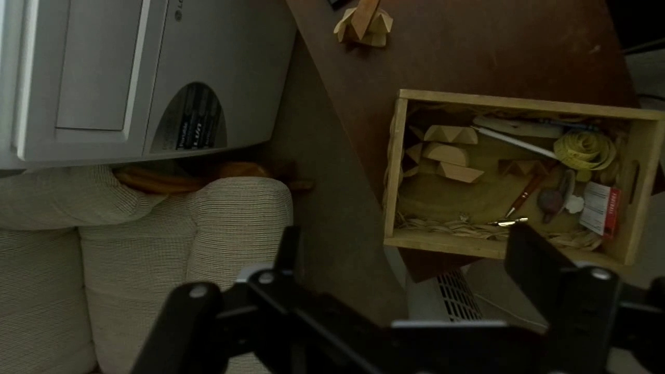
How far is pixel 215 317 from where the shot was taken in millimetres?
103

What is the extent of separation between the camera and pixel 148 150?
1.852 feet

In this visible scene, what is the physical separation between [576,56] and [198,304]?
61.6 cm

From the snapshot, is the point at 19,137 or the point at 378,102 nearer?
the point at 19,137

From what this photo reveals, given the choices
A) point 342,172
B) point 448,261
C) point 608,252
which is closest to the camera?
point 608,252

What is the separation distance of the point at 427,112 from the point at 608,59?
26.1 cm

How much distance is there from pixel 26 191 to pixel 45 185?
0.047 meters

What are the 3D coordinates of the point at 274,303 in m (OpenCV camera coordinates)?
(-0.016, 0.031, 0.103)

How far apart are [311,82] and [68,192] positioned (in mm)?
718

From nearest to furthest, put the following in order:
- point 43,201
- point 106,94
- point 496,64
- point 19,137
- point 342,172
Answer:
point 19,137
point 106,94
point 496,64
point 43,201
point 342,172

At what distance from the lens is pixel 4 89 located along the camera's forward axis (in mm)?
372

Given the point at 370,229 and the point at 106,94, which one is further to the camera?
the point at 370,229

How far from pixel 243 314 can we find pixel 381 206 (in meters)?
0.495

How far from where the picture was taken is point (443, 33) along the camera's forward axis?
0.554 meters

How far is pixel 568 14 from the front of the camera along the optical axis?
1.733 feet

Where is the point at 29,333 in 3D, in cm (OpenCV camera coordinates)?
(-60.9, 28.8, 76.2)

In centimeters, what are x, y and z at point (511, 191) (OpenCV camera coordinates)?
(26.3, 0.3, 56.8)

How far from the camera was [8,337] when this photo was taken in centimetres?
73.2

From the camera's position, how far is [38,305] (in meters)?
0.775

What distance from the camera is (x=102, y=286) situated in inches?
33.16

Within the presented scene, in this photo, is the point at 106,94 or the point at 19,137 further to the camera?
the point at 106,94

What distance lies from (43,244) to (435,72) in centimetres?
83.4

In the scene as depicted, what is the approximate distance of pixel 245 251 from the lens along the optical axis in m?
0.742
